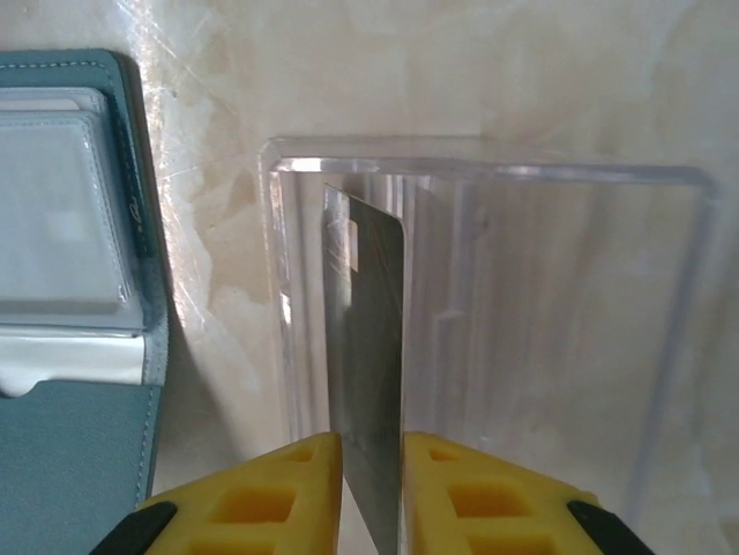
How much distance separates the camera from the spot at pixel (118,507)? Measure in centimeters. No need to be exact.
14
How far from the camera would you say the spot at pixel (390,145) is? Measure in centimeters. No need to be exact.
12
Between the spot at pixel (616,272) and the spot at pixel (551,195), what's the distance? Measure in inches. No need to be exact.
1
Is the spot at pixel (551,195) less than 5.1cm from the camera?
no
